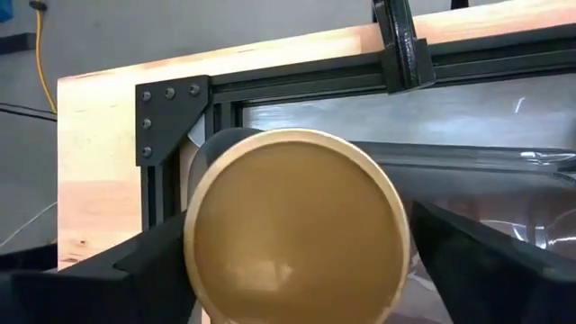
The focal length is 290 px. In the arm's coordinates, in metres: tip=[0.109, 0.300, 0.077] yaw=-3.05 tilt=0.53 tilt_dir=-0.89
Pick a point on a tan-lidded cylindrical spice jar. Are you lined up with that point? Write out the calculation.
Tan-lidded cylindrical spice jar: at (297, 224)
Going straight down, the gripper lands at: (317, 215)
Gap right in the picture: about 0.001 m
Gap up in the picture: about 0.000 m
Picture right, in the arm's axes = (cos(yaw), sin(yaw)) = (cos(-3.05), sin(-3.05)) = (-0.996, -0.091)
Picture up, in the arm's axes = (-sin(yaw), cos(yaw)) = (0.091, -0.996)
Move = gap right * picture right + gap up * picture up = 0.001 * (-0.996, -0.091) + 0.000 * (0.091, -0.996) = (-0.001, 0.000) m
New position = tip + move = (0.109, 0.300) + (-0.001, 0.000) = (0.108, 0.300) m
Length of the move = sqrt((-0.001)^2 + 0.000^2) = 0.001 m
Lined up (within 0.02 m)? 0.001 < 0.02, so yes
